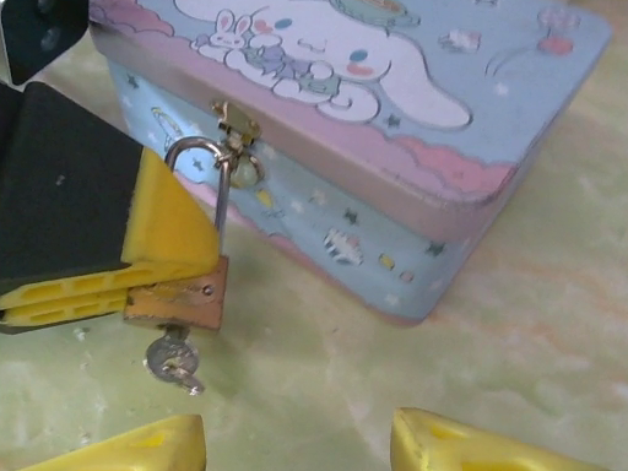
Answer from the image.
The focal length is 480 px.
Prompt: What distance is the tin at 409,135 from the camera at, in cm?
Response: 15 centimetres.

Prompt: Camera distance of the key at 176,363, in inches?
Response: 6 inches.

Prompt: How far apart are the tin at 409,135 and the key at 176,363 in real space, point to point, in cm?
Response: 10 centimetres.

